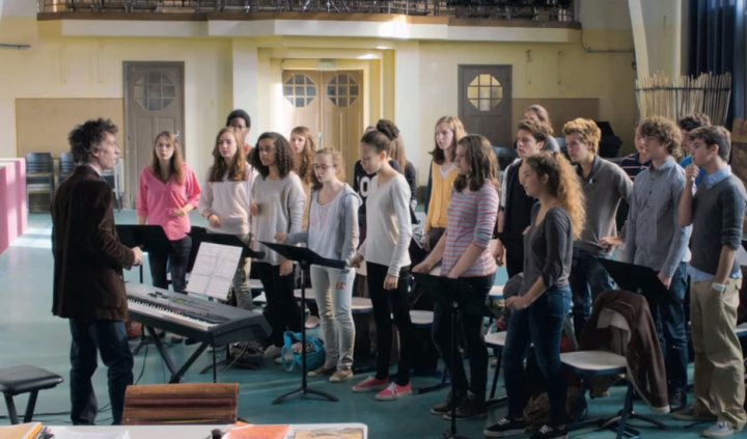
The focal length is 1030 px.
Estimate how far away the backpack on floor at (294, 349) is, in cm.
750.8
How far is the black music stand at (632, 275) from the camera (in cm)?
580.9
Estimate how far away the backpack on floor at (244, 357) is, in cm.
780.5
